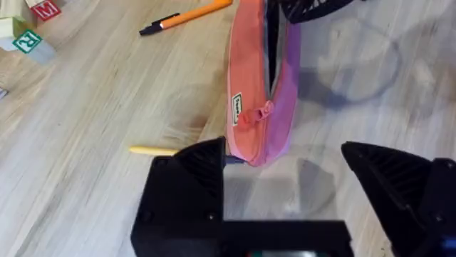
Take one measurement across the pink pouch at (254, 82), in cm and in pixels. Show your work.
True size ≈ 8.2 cm
Opposite edges: (227, 81), (297, 85)
Size in pixels = √((297 − 227)² + (85 − 81)²) = 70 px
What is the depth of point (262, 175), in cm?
32.8
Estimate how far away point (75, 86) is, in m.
0.359
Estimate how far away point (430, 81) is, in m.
0.362
